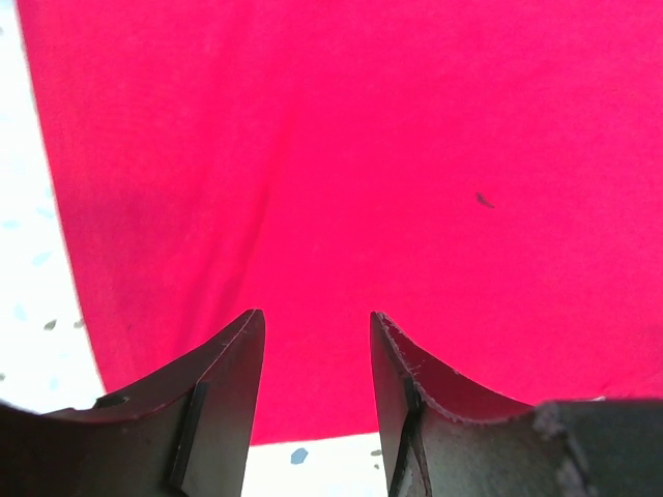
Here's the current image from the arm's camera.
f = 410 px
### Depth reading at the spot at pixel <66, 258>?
243 mm from the camera.

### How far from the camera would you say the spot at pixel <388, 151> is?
That's 268 mm.

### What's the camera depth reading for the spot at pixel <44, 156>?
The camera is 231 mm from the spot at pixel <44, 156>.

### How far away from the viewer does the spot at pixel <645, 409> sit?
Roughly 33 mm.

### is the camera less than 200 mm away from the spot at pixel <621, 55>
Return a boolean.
false

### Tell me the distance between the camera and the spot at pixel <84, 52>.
226 mm or so.

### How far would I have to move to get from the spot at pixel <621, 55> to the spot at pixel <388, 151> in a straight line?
Somewhere around 186 mm.

